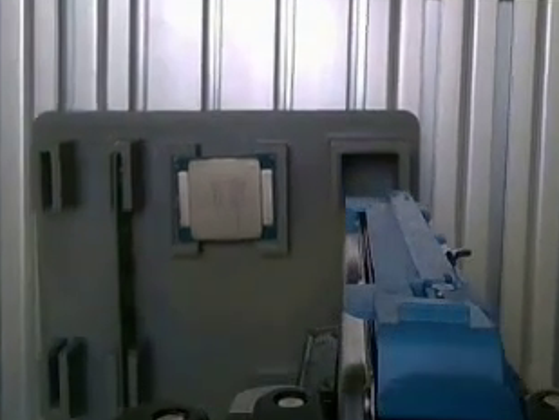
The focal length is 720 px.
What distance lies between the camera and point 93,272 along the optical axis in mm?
399

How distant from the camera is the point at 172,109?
386mm

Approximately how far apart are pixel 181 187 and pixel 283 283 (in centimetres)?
7.5

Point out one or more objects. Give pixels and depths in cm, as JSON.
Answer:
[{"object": "grey fixture plate", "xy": [217, 295], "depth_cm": 39.6}, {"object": "small square CPU chip", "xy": [221, 196], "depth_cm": 37.2}, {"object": "blue-edged disk", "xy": [420, 384], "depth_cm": 11.0}]

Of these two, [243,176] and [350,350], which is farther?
[243,176]

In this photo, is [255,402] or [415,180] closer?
[255,402]

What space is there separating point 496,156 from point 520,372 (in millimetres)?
121

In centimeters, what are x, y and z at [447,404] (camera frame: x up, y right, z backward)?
(-2.9, 2.5, -10.8)

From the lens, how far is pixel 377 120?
37.4 centimetres

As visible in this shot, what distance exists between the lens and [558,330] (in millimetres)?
394

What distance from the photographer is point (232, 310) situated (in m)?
0.397

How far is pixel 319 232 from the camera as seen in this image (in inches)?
15.17

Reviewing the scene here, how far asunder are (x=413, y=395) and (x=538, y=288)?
305 millimetres

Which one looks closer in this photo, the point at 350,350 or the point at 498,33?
the point at 350,350

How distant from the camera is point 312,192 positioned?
38.1 centimetres

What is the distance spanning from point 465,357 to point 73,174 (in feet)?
1.012

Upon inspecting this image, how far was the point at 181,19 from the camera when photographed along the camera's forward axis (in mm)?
379

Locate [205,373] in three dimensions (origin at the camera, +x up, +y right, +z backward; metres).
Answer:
(-0.089, -0.040, -0.407)
